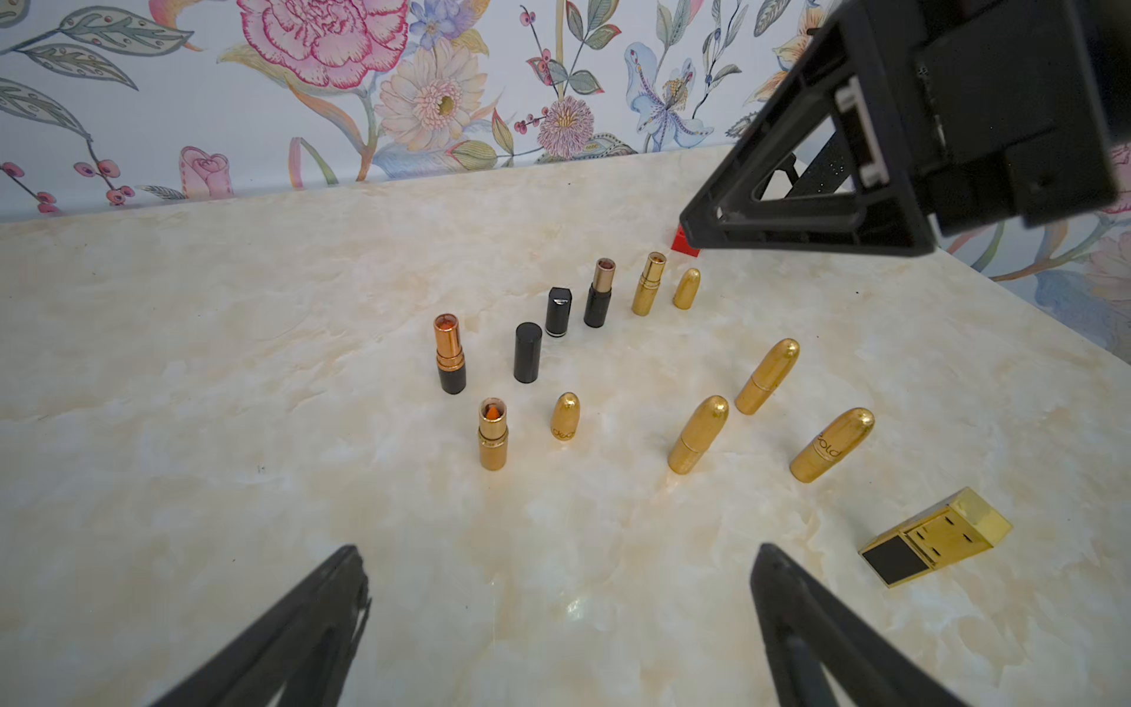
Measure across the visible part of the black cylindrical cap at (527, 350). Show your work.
Actual size ≈ 4.8 cm
Opposite edges: (526, 382), (529, 322)
Apparent size = √((529 − 526)² + (382 − 322)²) = 60 px
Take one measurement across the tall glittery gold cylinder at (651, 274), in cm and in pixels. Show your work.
Actual size ≈ 6.0 cm
Opposite edges: (638, 315), (659, 252)
Apparent size = √((659 − 638)² + (315 − 252)²) = 66 px
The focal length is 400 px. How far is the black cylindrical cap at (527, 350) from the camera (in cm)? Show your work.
Depth = focal length × actual size ÷ apparent size = 400 × 4.8 ÷ 60 = 32.0 cm
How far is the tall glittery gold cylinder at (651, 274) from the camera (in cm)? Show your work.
Depth = focal length × actual size ÷ apparent size = 400 × 6.0 ÷ 66 = 36.4 cm
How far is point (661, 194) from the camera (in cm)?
55.3
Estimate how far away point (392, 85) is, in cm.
46.9
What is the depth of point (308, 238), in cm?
40.8
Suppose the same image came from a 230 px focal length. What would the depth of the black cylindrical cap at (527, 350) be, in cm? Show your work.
Depth = focal length × actual size ÷ apparent size = 230 × 4.8 ÷ 60 = 18.4 cm
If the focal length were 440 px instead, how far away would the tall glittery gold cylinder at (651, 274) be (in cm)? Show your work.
Depth = focal length × actual size ÷ apparent size = 440 × 6.0 ÷ 66 = 40.0 cm
